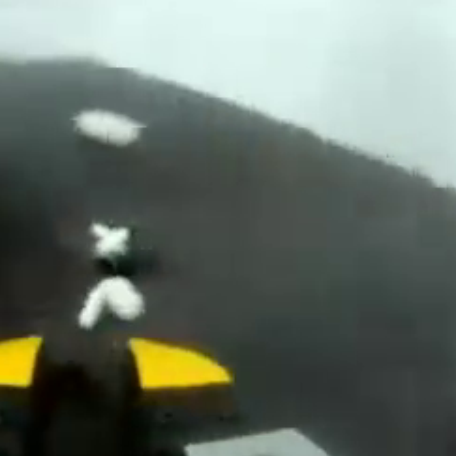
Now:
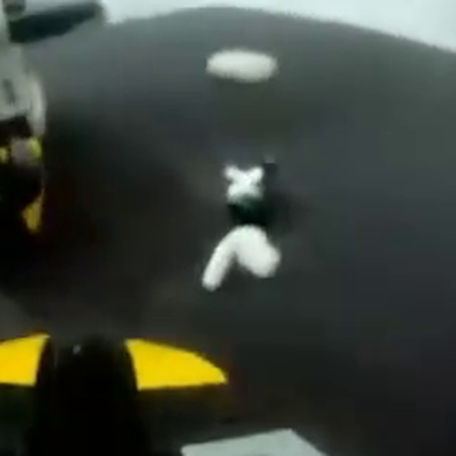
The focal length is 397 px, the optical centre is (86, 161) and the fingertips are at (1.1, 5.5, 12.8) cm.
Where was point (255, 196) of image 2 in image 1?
[121, 252]
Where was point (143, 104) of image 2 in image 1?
[16, 155]
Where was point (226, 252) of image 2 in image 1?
[98, 298]
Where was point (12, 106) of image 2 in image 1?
out of view
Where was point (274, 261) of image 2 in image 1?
[139, 308]
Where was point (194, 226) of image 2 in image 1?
[68, 274]
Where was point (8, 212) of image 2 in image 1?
out of view
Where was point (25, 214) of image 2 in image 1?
out of view
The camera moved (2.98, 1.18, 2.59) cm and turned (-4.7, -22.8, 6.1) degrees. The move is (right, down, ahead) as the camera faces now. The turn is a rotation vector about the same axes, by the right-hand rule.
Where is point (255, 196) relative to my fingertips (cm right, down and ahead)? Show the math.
Match in image 1: (121, 252)
Lens distortion: too large to triangulate
Estimated depth ≈ 17.1 cm
Right of the camera ≈ 7.8 cm
Down from the camera ≈ 1.6 cm
From the fingertips = (right, down, depth) - fingertips = (7.8, 1.6, 17.1) - (1.1, 5.5, 12.8) = (6.7, -3.9, 4.3) cm
Between the fingers? no
